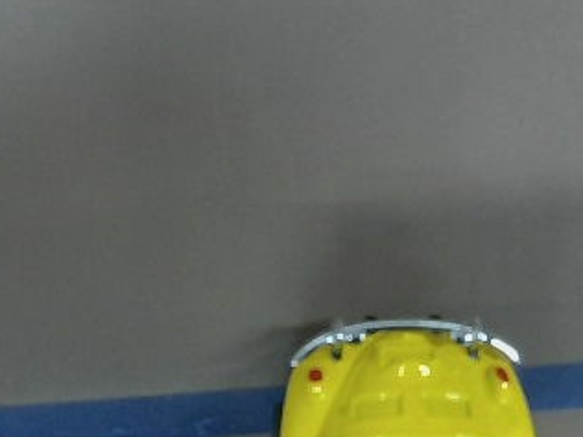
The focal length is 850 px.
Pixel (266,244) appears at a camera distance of 6.6 inches.
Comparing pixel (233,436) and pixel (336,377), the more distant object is pixel (233,436).
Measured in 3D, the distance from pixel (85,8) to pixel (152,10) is 0.5 inches.
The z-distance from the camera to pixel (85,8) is 6.4 inches.
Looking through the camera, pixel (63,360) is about 6.9 inches away.
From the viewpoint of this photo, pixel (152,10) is 6.3 inches away.
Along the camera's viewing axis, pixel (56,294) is 6.8 inches out.
